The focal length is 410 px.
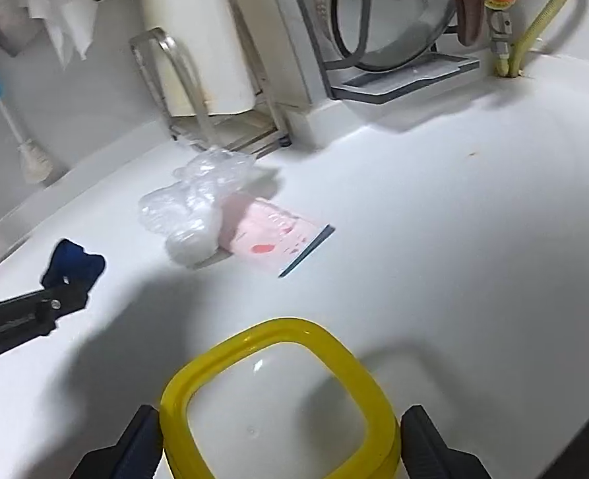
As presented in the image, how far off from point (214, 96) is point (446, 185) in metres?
0.208

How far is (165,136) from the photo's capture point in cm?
57.4

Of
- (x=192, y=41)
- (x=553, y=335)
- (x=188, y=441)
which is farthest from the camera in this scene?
(x=192, y=41)

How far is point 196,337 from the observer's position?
0.243 m

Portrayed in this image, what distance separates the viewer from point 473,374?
0.566 feet

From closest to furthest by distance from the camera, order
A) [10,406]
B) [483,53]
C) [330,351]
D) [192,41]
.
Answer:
[330,351], [10,406], [192,41], [483,53]

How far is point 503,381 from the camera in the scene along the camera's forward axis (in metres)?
0.165

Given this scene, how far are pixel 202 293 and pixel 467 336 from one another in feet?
0.577

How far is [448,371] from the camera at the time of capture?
0.178 meters

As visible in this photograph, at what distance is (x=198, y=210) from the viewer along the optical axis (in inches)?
11.50

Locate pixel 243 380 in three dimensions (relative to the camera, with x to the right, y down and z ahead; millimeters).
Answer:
(-28, 75, 208)

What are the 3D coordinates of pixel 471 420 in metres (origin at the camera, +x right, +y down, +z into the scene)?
(0.080, 0.077, 0.155)

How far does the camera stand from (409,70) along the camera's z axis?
0.371 m

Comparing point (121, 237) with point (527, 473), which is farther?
point (121, 237)

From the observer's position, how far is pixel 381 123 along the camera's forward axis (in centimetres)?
41.1

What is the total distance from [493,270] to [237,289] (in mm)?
163

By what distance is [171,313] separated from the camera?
26.8 cm

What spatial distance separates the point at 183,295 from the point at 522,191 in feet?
0.858

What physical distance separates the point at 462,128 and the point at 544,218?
0.154m

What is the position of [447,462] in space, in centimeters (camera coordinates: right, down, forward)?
(3.6, 4.9, 7.8)

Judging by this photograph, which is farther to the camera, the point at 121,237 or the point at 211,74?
the point at 121,237

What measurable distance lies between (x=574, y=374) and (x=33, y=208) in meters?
0.632
